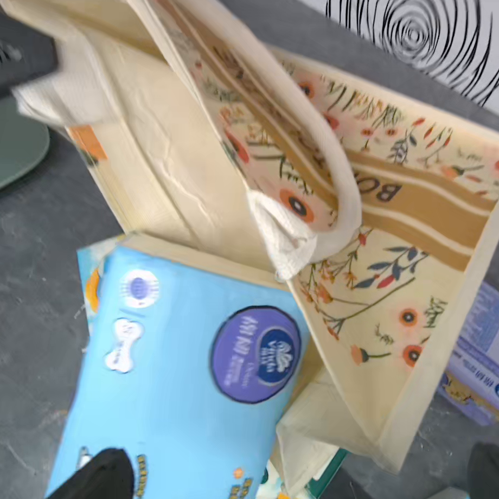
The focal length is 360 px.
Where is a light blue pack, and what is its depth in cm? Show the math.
Pixel: (199, 338)
Endpoints: (80, 373), (274, 438)
Size in pixels = sqrt((274 - 80)^2 + (438 - 373)^2) = 205 px
Actual size: about 9.7 cm
Depth = focal length * actual size / size in pixels = 360 * 9.7 / 205 = 17.0 cm
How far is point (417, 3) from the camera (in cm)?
53.1
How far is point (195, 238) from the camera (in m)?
0.21
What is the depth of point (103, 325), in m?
0.17
